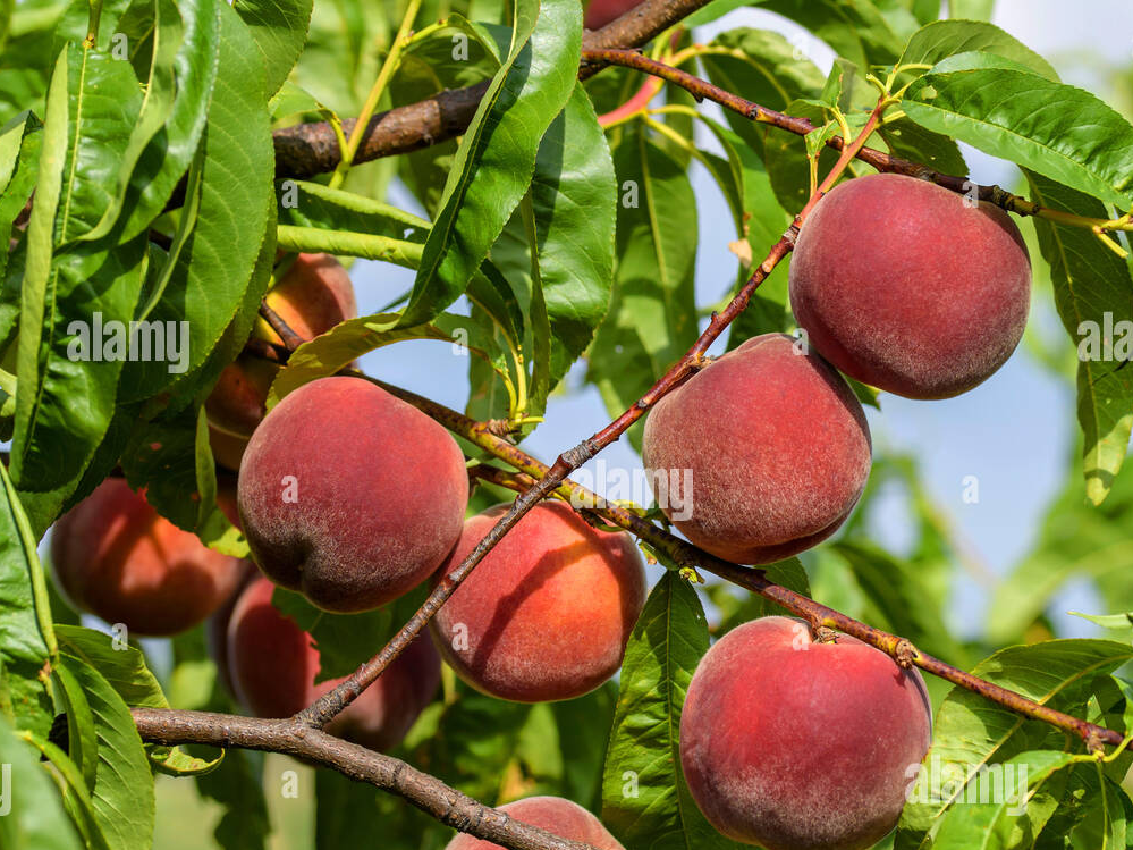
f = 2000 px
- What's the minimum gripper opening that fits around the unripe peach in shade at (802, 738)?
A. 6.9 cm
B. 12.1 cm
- A.
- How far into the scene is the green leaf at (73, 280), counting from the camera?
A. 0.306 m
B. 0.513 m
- B.
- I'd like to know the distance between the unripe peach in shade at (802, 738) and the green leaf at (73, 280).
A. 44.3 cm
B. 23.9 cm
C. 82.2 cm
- B.
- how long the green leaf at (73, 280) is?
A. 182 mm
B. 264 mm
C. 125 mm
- C.
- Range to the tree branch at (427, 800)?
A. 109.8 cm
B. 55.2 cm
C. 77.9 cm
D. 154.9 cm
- B.
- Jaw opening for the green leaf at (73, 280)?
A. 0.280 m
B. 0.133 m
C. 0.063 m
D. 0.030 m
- D.
